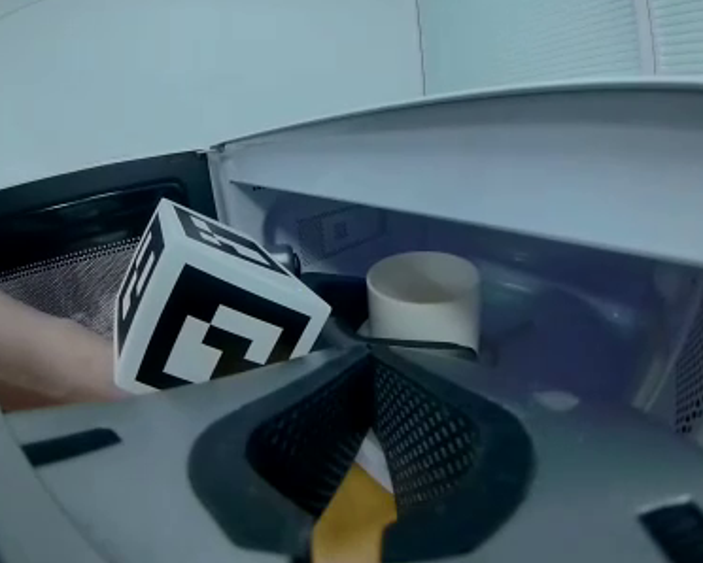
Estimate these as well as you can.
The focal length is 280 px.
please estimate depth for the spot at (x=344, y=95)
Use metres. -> 1.409m
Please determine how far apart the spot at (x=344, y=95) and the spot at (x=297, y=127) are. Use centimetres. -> 163.7cm
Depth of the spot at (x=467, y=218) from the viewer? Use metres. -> 0.070m
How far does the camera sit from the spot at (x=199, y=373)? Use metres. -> 0.105m
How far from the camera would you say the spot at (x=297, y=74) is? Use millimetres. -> 1311mm
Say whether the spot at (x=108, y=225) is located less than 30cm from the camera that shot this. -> yes
